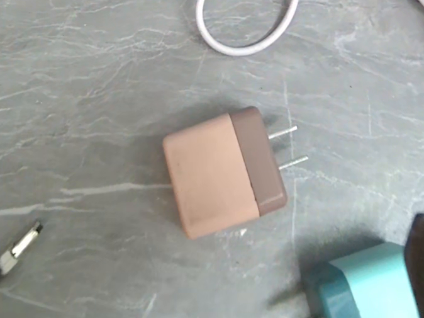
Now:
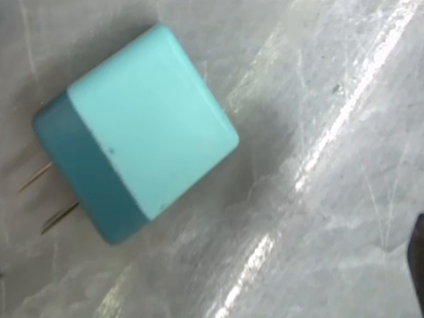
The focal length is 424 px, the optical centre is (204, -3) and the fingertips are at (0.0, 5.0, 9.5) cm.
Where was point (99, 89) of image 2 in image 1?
[366, 280]
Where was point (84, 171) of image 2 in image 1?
out of view
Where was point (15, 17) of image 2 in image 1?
[290, 198]
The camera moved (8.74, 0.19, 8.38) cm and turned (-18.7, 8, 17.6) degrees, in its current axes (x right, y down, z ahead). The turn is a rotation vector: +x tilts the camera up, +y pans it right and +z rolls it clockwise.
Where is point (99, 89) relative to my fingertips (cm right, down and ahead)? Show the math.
Match in image 1: (366, 280)
Lens distortion: small
With the camera's turn undone = (366, 280) rotated by (18.7, -8, -17.6) degrees = (332, 63)
Parallax in x = 332 − 99 = 233 px
Pixels from centre = 332 − 204 = 128 px
Depth = (focal length × move right − pixels from centre × move ahead) ÷ parallax = (424 × 8.74 − 128 × 8.38) ÷ 233 = (3705.76 − 1072.64) ÷ 233 = 2633.12 ÷ 233 = 11.3 cm
Right of the camera ≈ -2.8 cm
Down from the camera ≈ 2.3 cm
Offset = (right, down, depth) − fingertips = (-2.8, 2.3, 11.3) − (0.0, 5.0, 9.5) = (-2.8, -2.7, 1.8) cm
Would the fingertips close on that exact spot? no
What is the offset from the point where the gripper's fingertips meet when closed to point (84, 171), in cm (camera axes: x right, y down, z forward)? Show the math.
Match in image 1: out of view, so can't triangulate
Estimated depth ≈ 11.4 cm
Right of the camera ≈ -3.2 cm
Down from the camera ≈ 4.4 cm
Offset = (right, down, depth) − fingertips = (-3.2, 4.4, 11.4) − (0.0, 5.0, 9.5) = (-3.2, -0.6, 1.9) cm
Would the fingertips close on that exact spot? no
